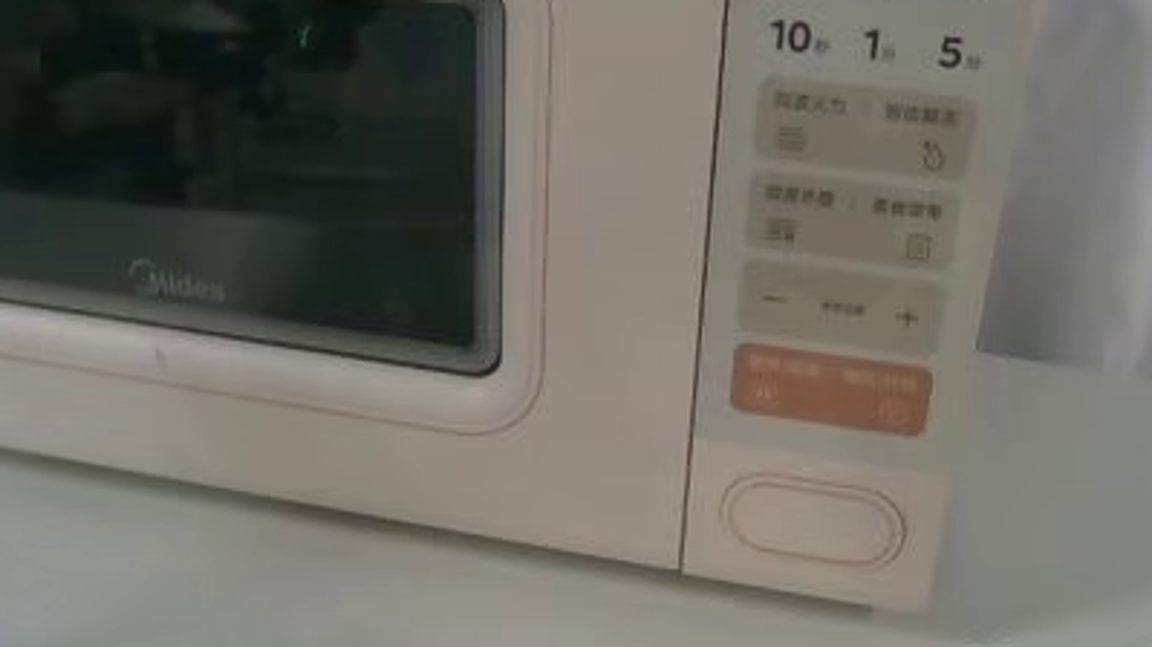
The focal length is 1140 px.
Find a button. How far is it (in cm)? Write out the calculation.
Position in the image: (792, 518)
Opposite edges: (722, 505), (904, 536)
Size in pixels = sqrt((904 - 722)**2 + (536 - 505)**2) = 185 px
True size ~ 5.7 cm
Depth = focal length * true size / size in pixels = 1140 * 5.7 / 185 = 35.1 cm
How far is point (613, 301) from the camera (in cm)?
34.4
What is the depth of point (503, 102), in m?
0.330
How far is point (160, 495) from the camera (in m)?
0.414
